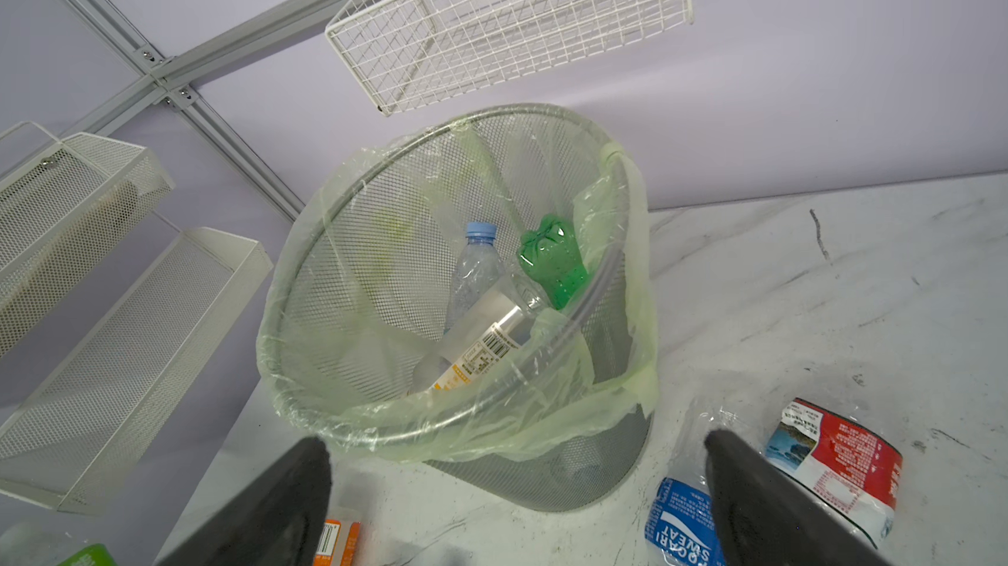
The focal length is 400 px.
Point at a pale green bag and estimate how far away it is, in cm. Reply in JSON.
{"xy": [565, 422], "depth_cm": 19.5}
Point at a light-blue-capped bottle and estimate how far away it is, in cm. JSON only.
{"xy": [479, 268], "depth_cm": 43.0}
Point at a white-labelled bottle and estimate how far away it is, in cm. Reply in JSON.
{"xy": [482, 341], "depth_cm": 31.7}
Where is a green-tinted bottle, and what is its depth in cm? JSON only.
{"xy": [554, 260], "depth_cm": 37.0}
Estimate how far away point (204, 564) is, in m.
0.06
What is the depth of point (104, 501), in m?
0.43
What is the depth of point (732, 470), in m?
0.08
